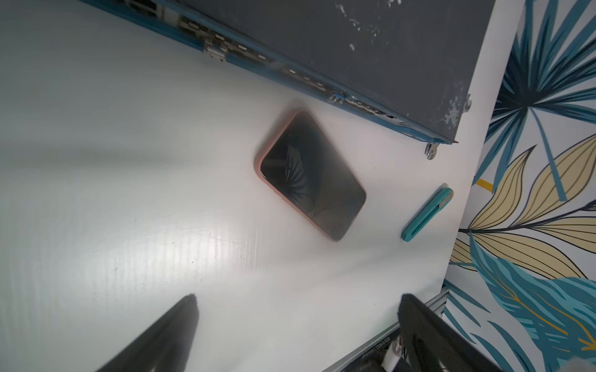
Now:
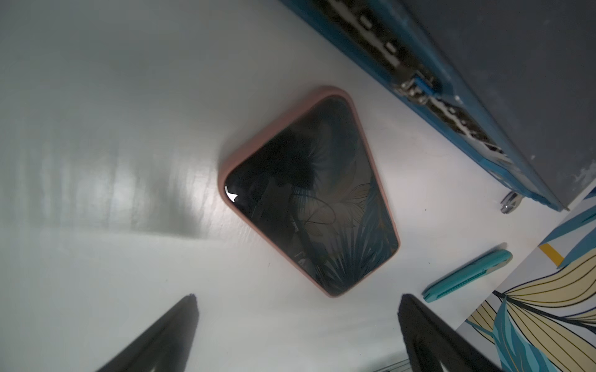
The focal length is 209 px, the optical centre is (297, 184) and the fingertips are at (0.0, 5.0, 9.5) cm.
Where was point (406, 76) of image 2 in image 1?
[330, 94]
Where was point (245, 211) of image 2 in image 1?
[273, 183]
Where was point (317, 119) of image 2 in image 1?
[297, 125]
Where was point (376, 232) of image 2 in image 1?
[348, 186]
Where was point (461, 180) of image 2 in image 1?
[390, 143]
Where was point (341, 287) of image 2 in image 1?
[340, 232]
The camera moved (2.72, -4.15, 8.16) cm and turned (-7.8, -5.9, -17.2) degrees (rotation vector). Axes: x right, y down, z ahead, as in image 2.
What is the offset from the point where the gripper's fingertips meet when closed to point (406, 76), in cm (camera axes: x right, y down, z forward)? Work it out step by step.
In image 1: (330, 94)
Lens distortion: small, but non-square pixels can throw off triangulation
Depth by eye ≈ 7.8 cm
Right of the camera ≈ 4.1 cm
Down from the camera ≈ -3.8 cm
Offset = (right, down, depth) - fingertips = (4.1, -3.8, 7.8) - (0.0, 5.0, 9.5) = (4.1, -8.8, -1.7) cm
Between the fingers? no
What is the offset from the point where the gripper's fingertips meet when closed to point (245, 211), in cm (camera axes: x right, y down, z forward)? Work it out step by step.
In image 1: (273, 183)
Lens distortion: small
Corrected for the turn = (273, 183) rotated by (7.8, 5.9, 17.2) degrees = (300, 151)
Parallax in y = 151 - 211 = -60 px
Pixels from centre = 151 - 184 = -33 px
Depth = (focal length × move down - pixels from centre × move ahead) / parallax = (209 × (-4.15) - (-33) × 8.16) / (-60) = (-867.35 - (-269.28)) / (-60) = -598.07 / (-60) = 10.0 cm
Right of the camera = (x - centre x) × depth / focal length = (245 - 297) × 10.0 / 209 = -2.5 cm
Down from the camera = (y - centre y) × depth / focal length = (211 - 184) × 10.0 / 209 = 1.3 cm
Offset = (right, down, depth) - fingertips = (-2.5, 1.3, 10.0) - (0.0, 5.0, 9.5) = (-2.5, -3.7, 0.5) cm
Between the fingers? no
